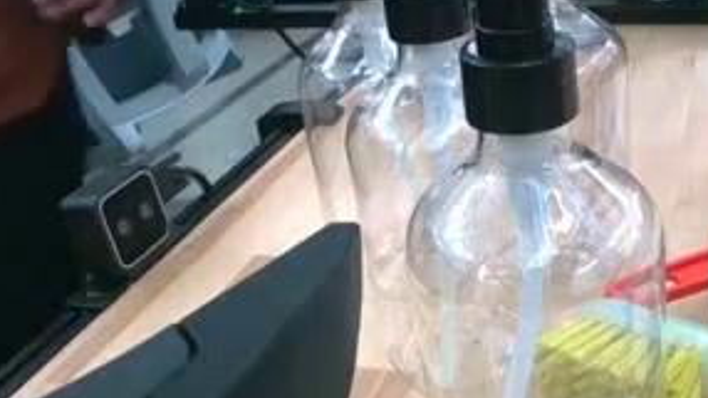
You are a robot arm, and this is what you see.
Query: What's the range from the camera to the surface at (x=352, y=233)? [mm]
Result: 104
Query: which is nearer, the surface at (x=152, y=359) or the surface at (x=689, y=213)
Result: surface at (x=152, y=359)
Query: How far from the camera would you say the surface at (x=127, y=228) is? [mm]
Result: 443
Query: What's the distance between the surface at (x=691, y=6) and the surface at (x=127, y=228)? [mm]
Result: 432
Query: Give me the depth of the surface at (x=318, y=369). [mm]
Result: 88
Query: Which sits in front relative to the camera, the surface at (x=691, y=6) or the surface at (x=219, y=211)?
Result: surface at (x=219, y=211)
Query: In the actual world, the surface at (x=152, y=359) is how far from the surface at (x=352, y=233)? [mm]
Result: 37
